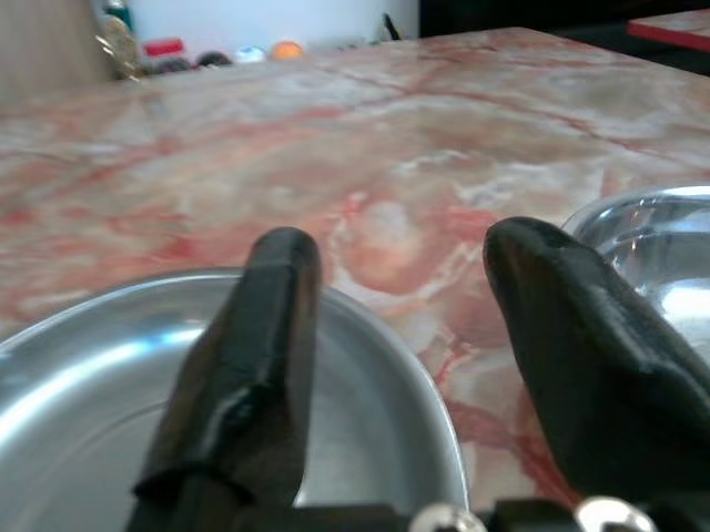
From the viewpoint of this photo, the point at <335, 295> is 0.193 m away.
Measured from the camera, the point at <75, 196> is 0.371 m away.
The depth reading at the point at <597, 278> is 0.067 m.
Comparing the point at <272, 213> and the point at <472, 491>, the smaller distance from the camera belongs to the point at <472, 491>.
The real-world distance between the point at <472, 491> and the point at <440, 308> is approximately 0.090 m.
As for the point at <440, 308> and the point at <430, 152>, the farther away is the point at <430, 152>.
